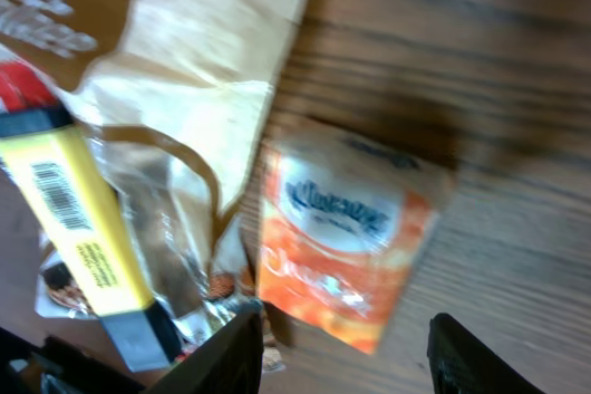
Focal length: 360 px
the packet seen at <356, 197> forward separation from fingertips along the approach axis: 0.7 inches
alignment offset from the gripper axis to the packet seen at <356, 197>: 0.1 inches right; 1.2 inches up
